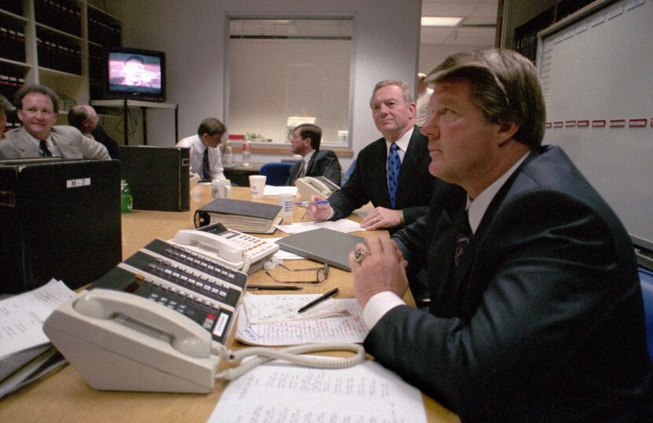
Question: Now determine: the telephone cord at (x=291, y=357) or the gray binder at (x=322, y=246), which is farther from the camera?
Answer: the gray binder

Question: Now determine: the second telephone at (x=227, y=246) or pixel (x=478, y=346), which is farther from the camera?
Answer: the second telephone at (x=227, y=246)

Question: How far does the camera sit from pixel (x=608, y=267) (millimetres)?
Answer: 723 mm

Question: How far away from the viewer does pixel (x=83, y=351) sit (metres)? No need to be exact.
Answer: 0.66 m

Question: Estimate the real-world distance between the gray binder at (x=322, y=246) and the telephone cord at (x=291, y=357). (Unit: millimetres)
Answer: 561 mm

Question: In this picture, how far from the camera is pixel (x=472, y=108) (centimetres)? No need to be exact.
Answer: 89 cm

